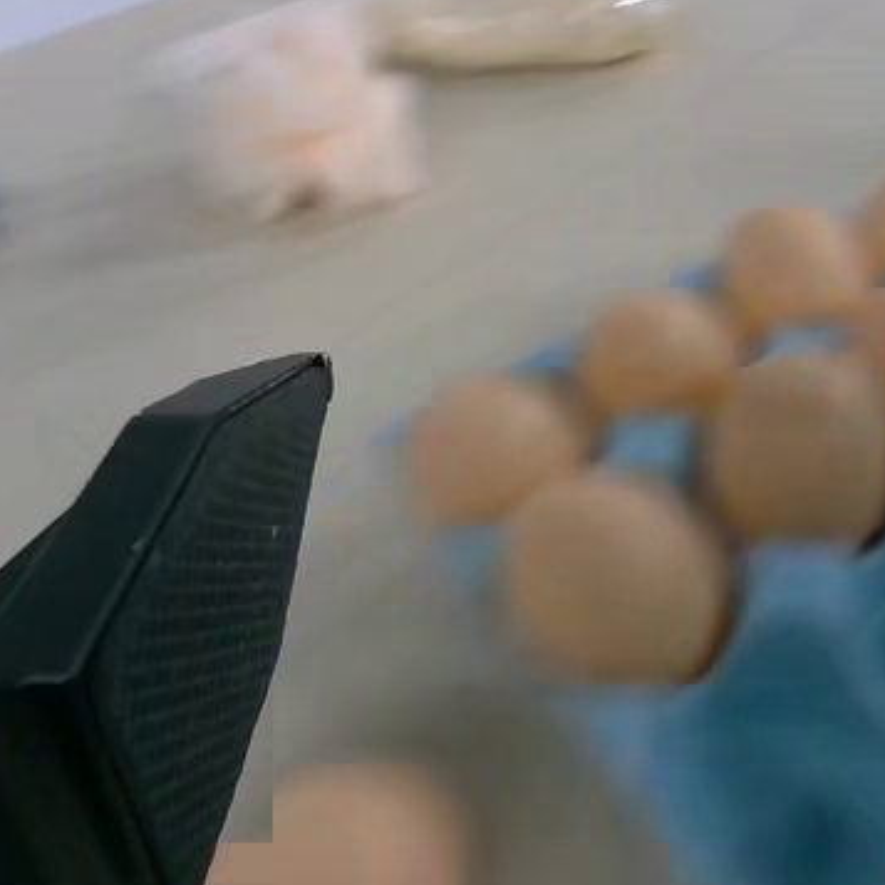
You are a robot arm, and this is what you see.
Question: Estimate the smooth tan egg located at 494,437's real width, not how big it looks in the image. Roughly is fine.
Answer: 4 centimeters

